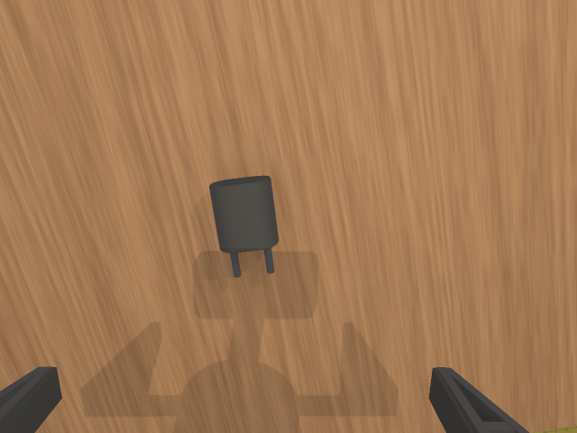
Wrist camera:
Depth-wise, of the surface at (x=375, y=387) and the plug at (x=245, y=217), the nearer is the plug at (x=245, y=217).
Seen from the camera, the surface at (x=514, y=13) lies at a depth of 19.1 cm.
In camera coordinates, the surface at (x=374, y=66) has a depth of 19.6 cm.
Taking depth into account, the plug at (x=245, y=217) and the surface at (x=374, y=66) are 10.5 cm apart.
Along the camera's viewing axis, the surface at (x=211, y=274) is 22.4 cm out.
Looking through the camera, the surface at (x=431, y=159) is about 20.9 cm away.
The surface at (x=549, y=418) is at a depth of 25.4 cm.
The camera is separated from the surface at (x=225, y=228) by 19.2 cm.
